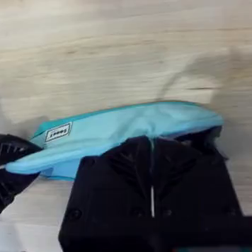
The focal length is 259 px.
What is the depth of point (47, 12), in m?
0.34
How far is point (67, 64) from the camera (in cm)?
34.0
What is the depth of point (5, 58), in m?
0.36
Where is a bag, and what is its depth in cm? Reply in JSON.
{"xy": [112, 127], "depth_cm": 27.7}
